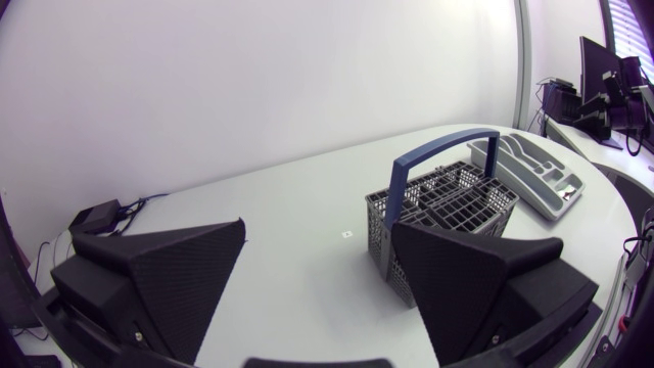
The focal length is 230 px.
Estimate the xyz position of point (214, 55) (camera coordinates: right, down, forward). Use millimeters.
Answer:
(-290, -312, 551)

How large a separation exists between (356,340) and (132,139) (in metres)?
0.777

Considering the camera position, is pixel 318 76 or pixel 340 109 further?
pixel 340 109

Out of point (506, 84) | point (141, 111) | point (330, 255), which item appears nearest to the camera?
point (330, 255)

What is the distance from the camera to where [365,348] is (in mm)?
231

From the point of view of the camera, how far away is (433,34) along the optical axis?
2.342 feet

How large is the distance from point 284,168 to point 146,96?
0.492 meters

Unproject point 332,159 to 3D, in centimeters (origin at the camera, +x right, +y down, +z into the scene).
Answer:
(4.7, -2.1, 71.8)

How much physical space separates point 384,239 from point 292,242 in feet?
0.657

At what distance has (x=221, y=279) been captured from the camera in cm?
7.8

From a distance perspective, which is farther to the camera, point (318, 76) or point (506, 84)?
point (506, 84)

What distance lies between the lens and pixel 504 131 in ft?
2.455

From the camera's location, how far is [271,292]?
0.332 metres

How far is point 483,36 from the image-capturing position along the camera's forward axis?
77.8 cm

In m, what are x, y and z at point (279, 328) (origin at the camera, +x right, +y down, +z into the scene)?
(-0.055, 0.233, 0.272)

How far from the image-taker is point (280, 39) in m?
0.591

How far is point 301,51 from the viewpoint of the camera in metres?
0.626

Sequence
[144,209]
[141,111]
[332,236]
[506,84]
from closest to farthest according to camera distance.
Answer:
[332,236]
[141,111]
[144,209]
[506,84]

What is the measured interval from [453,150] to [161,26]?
97.1cm

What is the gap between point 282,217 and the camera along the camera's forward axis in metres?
0.505

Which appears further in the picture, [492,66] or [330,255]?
[492,66]

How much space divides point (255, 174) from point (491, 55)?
1239 mm

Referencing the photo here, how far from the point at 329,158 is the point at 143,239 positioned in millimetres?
683
